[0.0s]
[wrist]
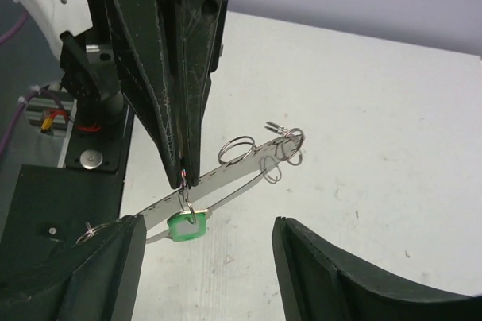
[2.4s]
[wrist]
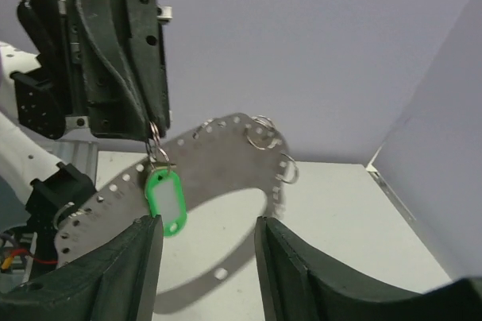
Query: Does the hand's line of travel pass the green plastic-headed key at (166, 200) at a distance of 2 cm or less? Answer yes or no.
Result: no
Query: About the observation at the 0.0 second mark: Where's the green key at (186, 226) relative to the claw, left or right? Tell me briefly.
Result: left
